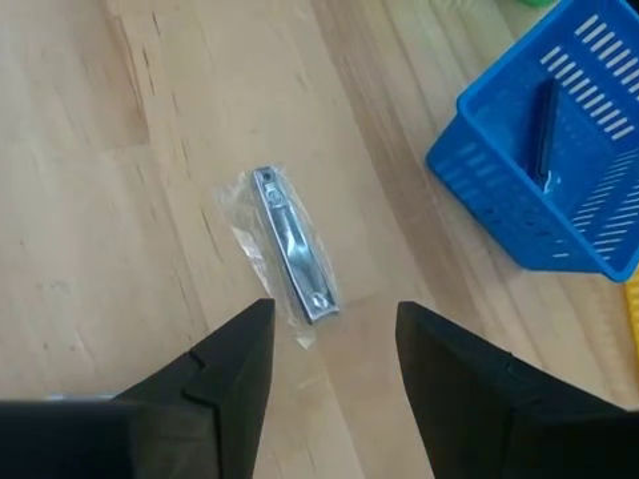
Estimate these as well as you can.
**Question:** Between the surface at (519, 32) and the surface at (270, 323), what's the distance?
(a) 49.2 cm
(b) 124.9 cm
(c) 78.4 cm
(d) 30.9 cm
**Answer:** (d) 30.9 cm

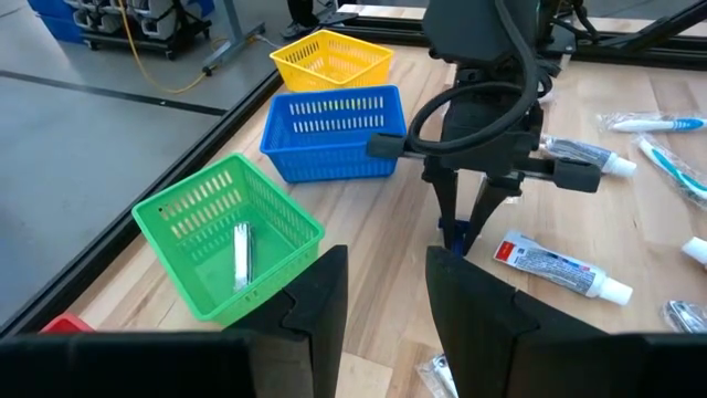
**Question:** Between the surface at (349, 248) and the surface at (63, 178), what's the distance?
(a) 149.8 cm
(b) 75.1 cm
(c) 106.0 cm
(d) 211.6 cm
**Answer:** (d) 211.6 cm

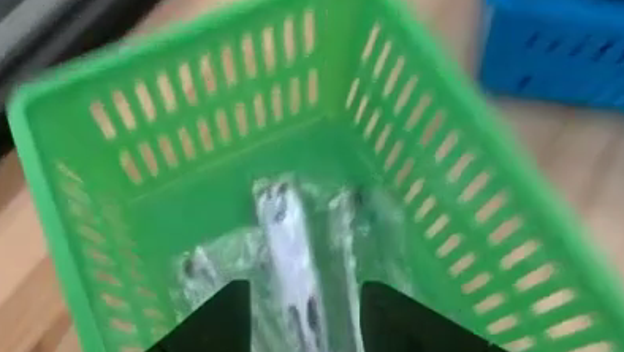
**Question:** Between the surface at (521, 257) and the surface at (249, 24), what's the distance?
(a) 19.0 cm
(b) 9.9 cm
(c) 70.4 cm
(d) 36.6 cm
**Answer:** (b) 9.9 cm

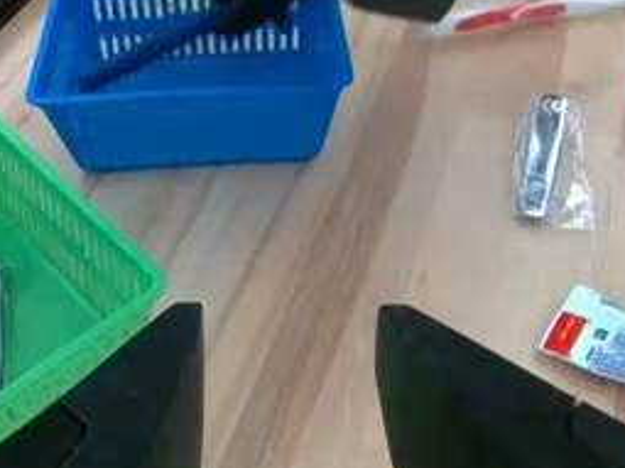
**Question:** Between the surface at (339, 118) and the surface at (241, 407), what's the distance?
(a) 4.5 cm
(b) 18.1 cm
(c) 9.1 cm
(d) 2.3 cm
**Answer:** (b) 18.1 cm

